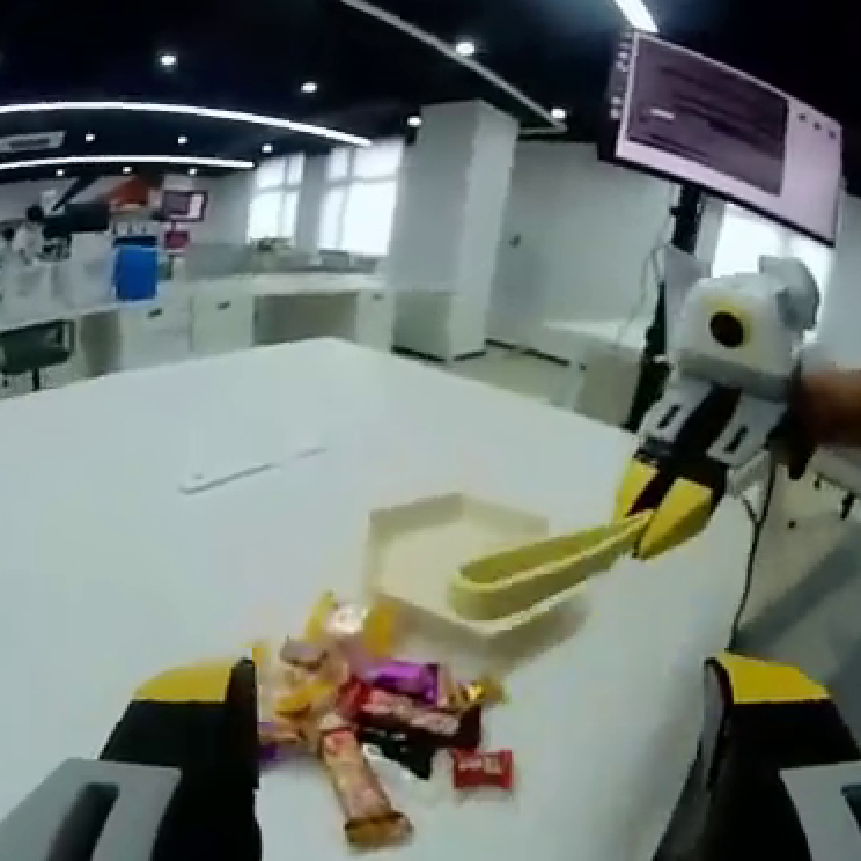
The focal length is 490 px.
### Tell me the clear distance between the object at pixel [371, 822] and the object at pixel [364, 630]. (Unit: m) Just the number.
0.068

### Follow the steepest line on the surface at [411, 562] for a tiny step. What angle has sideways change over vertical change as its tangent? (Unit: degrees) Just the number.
89

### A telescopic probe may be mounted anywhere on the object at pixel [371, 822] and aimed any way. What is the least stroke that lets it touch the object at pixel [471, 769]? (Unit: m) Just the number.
0.041

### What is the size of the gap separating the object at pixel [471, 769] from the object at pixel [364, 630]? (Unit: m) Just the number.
0.097

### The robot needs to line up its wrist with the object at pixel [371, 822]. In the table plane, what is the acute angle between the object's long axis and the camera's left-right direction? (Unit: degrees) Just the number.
60

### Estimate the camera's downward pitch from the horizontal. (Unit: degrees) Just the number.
21

